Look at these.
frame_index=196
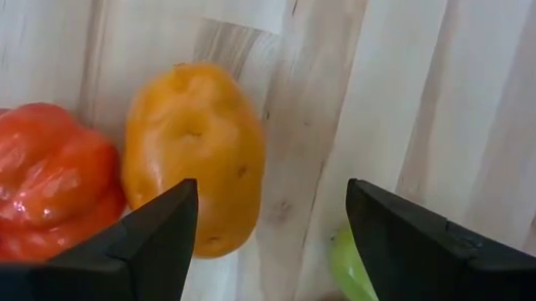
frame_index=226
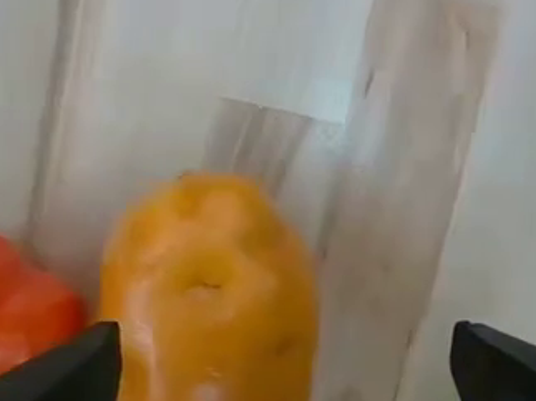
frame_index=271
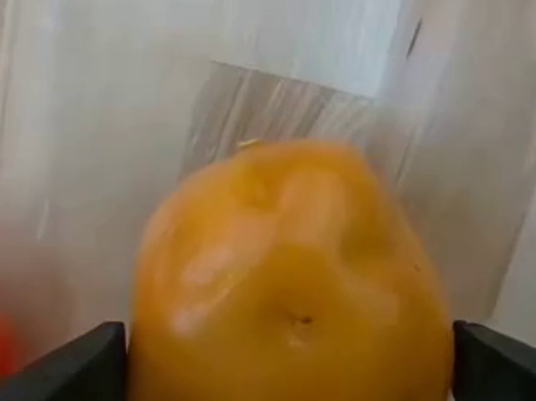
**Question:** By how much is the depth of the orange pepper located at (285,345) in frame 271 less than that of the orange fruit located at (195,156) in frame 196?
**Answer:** 4.2 centimeters

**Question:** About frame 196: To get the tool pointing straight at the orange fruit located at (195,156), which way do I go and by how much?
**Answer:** 3.0 centimeters left, then 0.1 centimeters up

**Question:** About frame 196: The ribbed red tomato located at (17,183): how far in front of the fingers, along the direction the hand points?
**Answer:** 1.4 centimeters

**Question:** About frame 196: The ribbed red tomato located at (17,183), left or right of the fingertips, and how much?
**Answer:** 9.6 centimeters left

